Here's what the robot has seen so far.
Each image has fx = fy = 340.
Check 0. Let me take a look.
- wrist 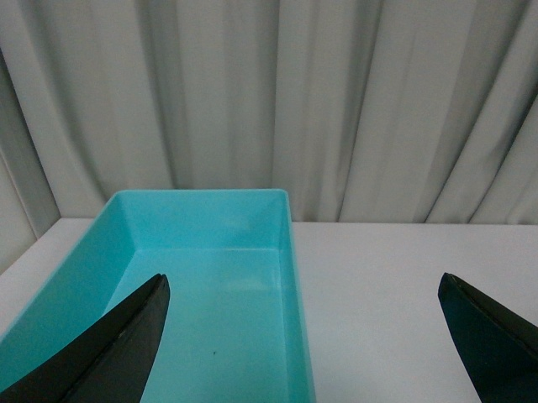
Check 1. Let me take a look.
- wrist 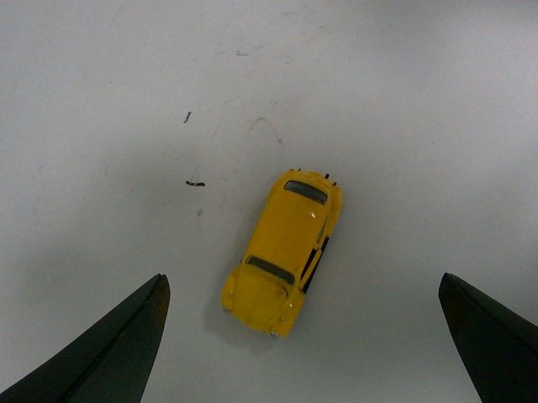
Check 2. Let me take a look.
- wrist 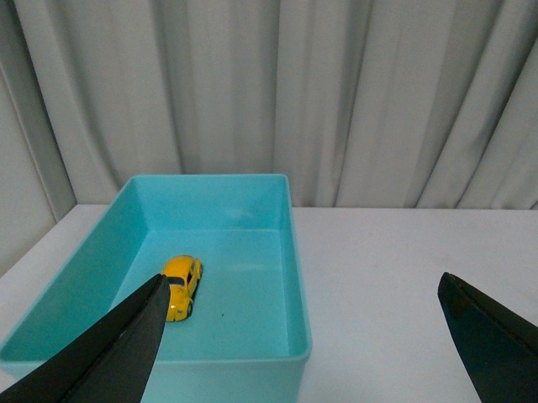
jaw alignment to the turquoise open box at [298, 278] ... 0.7 inches right; 5.4 inches down
